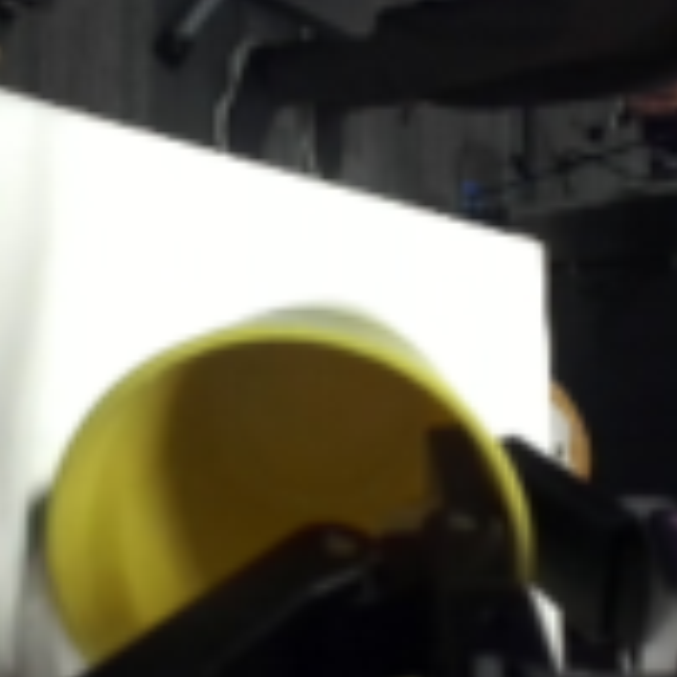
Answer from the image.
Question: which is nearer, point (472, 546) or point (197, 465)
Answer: point (472, 546)

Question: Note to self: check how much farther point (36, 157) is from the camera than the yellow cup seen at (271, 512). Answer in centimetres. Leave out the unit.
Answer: 13.4

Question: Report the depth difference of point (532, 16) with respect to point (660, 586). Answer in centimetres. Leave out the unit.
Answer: 127.7

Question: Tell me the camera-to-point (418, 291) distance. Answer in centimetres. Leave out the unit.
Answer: 53.5

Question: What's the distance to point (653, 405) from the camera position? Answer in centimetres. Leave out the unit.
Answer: 147.0

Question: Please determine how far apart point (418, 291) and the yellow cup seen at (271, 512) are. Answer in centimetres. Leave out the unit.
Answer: 35.8

